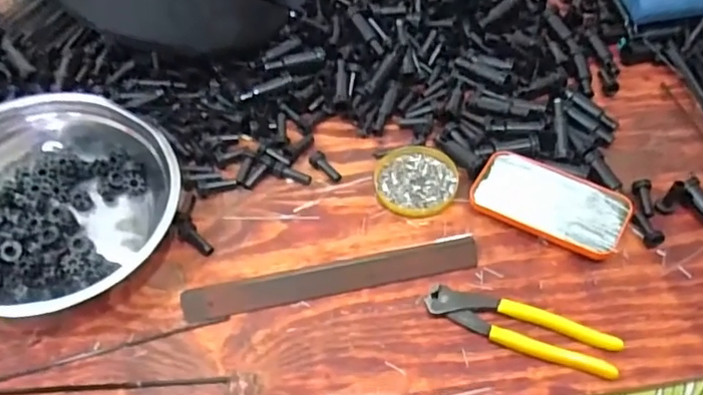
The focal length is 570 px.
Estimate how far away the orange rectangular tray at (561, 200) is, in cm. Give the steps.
Edge pixels: (479, 174), (622, 233)
Real span across the line of sight: about 15.1 cm
Apparent span = sqrt((622 - 479)^2 + (233 - 174)^2) = 155 px
Distance from the camera = focal length * real span / apparent span = 570 * 15.1 / 155 = 55.5 cm
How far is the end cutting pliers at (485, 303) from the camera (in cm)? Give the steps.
Edge pixels: (424, 303), (616, 367)
Real span across the line of sight: about 17.4 cm
Apparent span = sqrt((616 - 424)^2 + (367 - 303)^2) = 202 px
Distance from the camera = focal length * real span / apparent span = 570 * 17.4 / 202 = 49.1 cm
